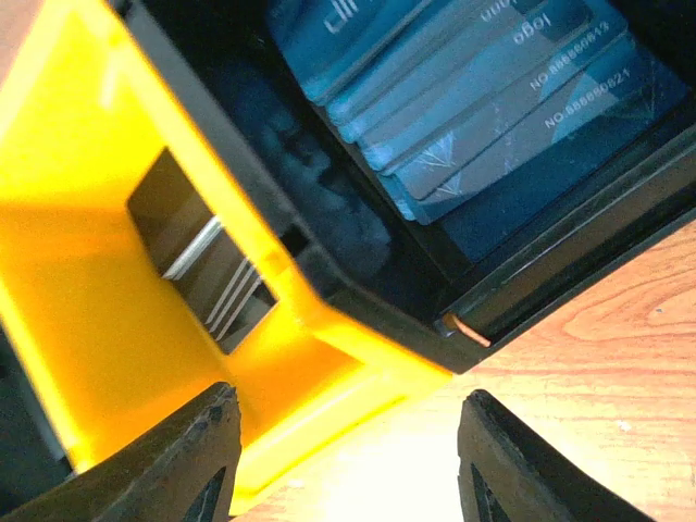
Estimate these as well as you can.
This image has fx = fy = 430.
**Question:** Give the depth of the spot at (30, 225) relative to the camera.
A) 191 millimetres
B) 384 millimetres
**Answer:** A)

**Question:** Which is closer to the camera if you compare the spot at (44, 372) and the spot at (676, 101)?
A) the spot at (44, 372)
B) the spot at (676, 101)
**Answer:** B)

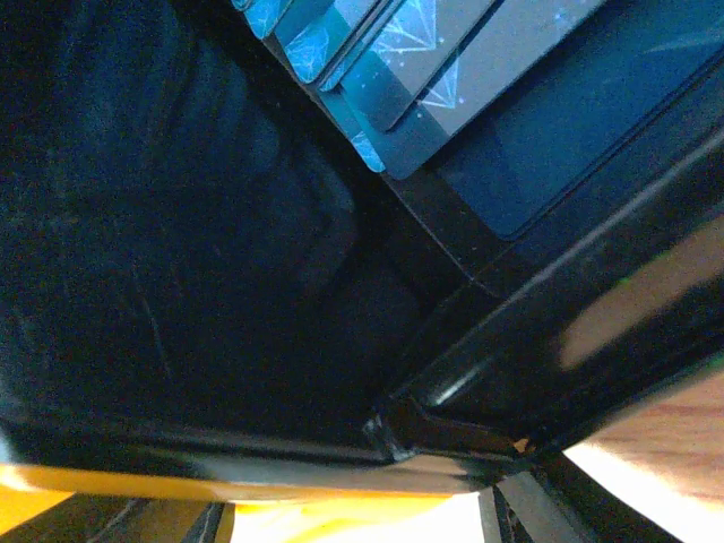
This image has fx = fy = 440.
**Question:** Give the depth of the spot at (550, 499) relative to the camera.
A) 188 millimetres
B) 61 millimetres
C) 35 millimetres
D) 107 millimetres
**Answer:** B)

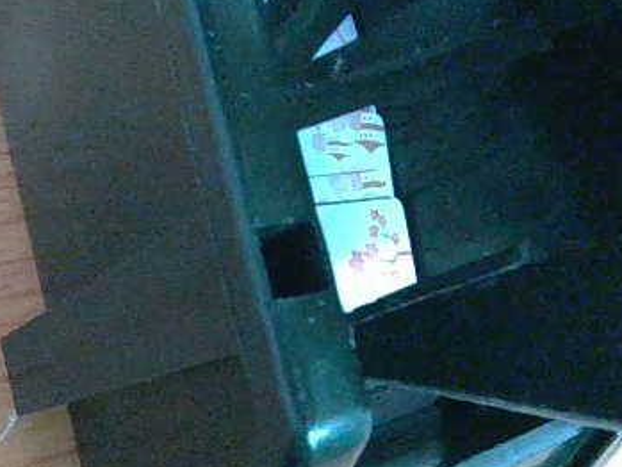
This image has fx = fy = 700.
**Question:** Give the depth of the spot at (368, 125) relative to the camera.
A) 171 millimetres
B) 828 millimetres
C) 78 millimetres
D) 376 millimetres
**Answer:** A)

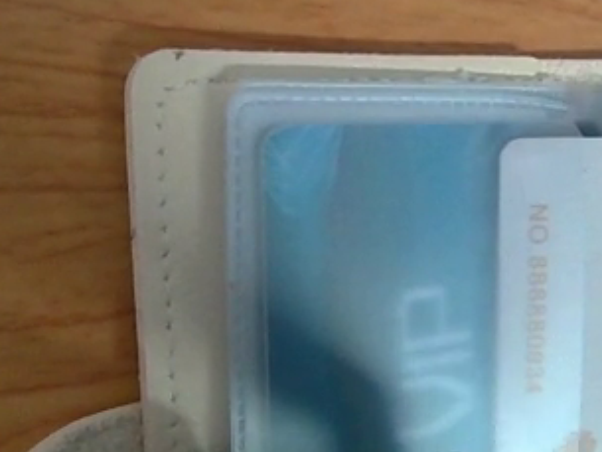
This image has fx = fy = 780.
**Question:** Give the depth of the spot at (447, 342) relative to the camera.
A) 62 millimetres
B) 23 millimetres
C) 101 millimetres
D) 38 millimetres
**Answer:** C)

